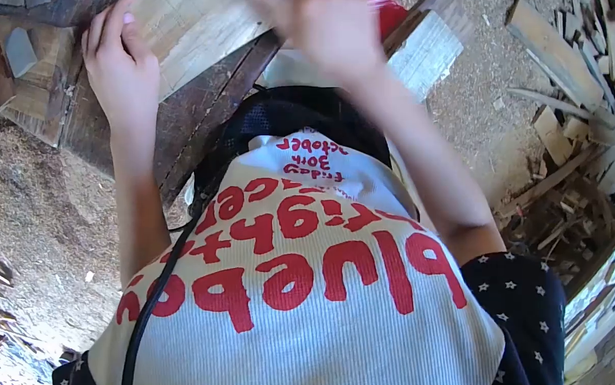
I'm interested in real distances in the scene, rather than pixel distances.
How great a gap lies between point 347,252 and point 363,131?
240mm

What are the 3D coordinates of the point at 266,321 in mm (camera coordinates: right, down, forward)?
(-19, 65, 147)

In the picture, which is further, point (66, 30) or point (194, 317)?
point (66, 30)

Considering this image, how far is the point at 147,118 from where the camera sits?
0.803ft

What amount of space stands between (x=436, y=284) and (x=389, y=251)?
1.26 inches

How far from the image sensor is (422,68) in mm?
635

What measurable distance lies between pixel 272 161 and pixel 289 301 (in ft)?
0.58

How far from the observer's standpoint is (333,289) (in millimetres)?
154

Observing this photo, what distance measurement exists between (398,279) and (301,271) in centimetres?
5.1

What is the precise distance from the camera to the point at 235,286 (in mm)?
157

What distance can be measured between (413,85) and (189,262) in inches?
25.09

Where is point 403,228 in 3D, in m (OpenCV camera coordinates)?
(0.056, 0.020, 0.176)

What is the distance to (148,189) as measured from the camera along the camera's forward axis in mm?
267

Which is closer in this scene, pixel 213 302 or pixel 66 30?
pixel 213 302

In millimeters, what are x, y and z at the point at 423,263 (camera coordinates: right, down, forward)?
(64, 37, 160)

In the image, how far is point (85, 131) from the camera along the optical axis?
302 mm

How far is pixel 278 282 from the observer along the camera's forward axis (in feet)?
0.52

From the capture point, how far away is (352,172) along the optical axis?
0.32m

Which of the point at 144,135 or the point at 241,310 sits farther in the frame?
the point at 144,135

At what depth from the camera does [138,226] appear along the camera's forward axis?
0.27m

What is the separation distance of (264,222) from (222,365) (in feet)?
0.29
